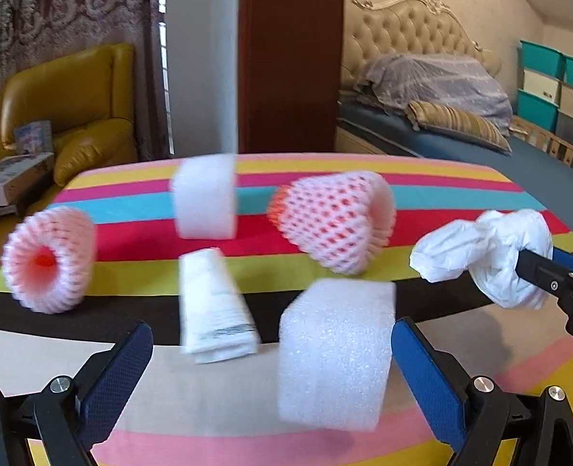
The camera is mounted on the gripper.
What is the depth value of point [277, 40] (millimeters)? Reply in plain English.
Point [277, 40] is at a depth of 608 millimeters.
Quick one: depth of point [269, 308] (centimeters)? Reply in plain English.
The depth of point [269, 308] is 19.9 centimeters.
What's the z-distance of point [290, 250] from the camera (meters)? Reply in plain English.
The distance from the camera to point [290, 250] is 0.253 meters.
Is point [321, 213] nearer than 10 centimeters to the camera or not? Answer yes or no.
no
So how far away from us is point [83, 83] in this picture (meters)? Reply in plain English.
Point [83, 83] is at a depth of 1.030 meters.
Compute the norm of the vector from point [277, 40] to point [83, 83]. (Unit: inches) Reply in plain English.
The actual distance between point [277, 40] and point [83, 83] is close to 41.9 inches.
